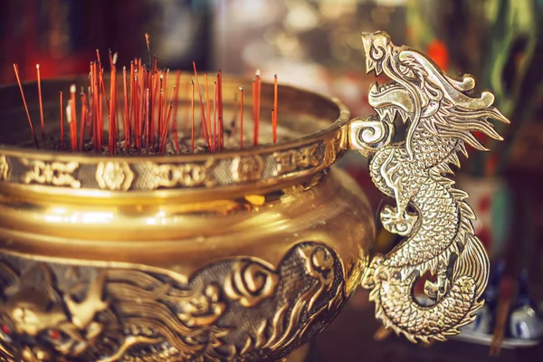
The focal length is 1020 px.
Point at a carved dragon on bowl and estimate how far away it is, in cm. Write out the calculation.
Pixel: (423, 189)
Opposite edges: (413, 51), (437, 338)
Size in pixels = √((437 - 413)² + (338 - 51)²) = 288 px
Real size ≈ 27.0 cm
Distance from the camera = focal length × real size / size in pixels = 1020 × 27.0 / 288 = 95.6 cm
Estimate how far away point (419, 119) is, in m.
0.945
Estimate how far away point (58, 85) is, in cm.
111.7
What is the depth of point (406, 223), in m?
0.963
